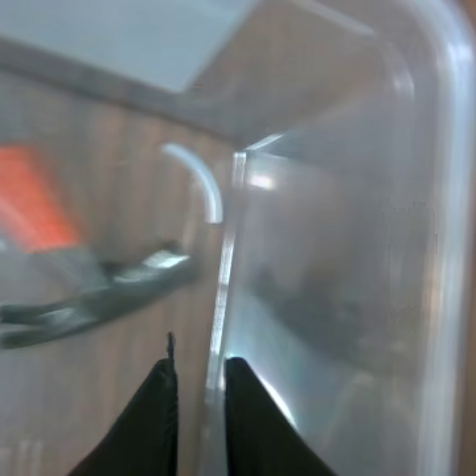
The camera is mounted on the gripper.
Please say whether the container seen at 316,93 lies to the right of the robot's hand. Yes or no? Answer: yes
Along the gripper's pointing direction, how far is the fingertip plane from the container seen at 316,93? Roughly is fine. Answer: The container seen at 316,93 is 15 centimetres ahead.
